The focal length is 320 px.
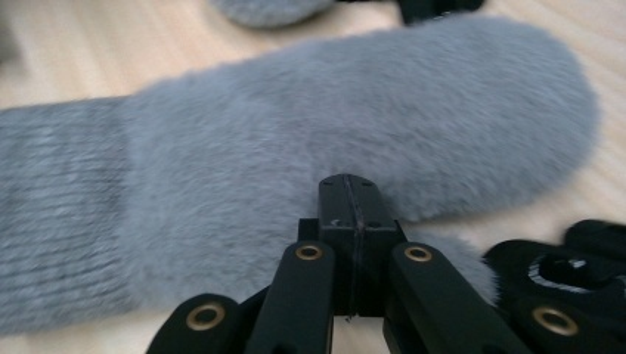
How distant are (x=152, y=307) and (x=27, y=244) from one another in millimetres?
63

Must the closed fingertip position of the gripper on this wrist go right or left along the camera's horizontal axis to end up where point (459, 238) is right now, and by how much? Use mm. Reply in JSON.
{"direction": "right", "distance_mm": 37}

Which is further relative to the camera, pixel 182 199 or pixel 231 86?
pixel 231 86

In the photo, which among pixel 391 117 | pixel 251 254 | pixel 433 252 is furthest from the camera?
pixel 391 117

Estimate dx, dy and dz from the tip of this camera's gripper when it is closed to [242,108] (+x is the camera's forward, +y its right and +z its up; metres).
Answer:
(0.015, -0.037, 0.034)

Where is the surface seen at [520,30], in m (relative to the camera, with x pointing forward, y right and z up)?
(0.137, 0.090, 0.063)

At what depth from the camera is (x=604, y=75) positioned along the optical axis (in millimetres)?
142

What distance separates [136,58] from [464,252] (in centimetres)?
17.4

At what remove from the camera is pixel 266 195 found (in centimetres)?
10.6

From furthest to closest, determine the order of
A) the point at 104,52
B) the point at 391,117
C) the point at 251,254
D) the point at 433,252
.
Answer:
1. the point at 104,52
2. the point at 391,117
3. the point at 251,254
4. the point at 433,252

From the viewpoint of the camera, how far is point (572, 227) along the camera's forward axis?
0.118 meters

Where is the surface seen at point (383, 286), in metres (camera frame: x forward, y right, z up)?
(0.077, 0.017, -0.027)

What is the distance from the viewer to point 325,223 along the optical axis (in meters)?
0.077

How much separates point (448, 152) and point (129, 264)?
4.19 inches

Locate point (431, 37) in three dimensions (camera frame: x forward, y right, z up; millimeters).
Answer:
(138, 52, 60)

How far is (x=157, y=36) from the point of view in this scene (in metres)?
0.169

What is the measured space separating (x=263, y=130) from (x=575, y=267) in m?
0.115

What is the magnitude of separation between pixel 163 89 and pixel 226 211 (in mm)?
72

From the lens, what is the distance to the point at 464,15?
14.6 cm

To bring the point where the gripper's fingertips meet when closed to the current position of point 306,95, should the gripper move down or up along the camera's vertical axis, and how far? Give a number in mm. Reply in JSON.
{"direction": "up", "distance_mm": 39}

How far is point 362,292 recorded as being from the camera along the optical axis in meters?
0.078

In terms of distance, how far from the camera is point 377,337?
0.352 feet

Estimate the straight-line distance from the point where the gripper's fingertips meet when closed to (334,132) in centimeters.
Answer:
2.4

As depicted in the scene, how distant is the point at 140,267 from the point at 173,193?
0.025 metres

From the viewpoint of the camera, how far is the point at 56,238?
3.88 inches

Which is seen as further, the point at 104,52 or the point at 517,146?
the point at 104,52
